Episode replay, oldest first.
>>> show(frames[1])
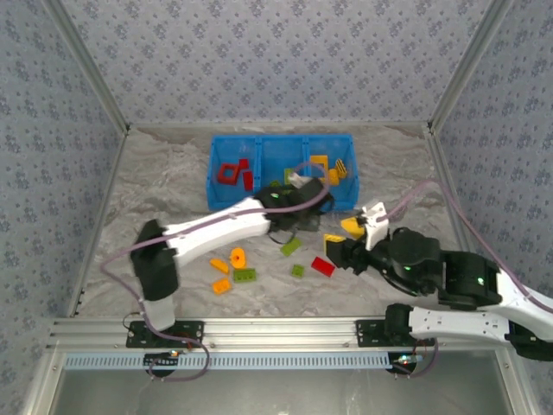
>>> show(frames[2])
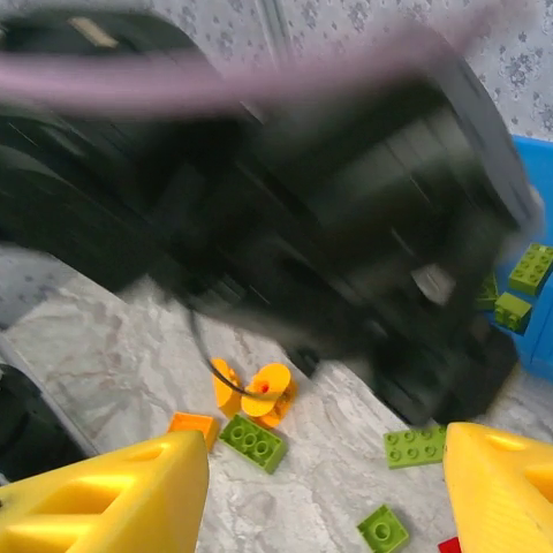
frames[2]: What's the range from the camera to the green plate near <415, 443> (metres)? The green plate near <415, 443> sits about 0.419 m away.
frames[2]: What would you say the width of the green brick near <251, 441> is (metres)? Roughly 0.035 m.
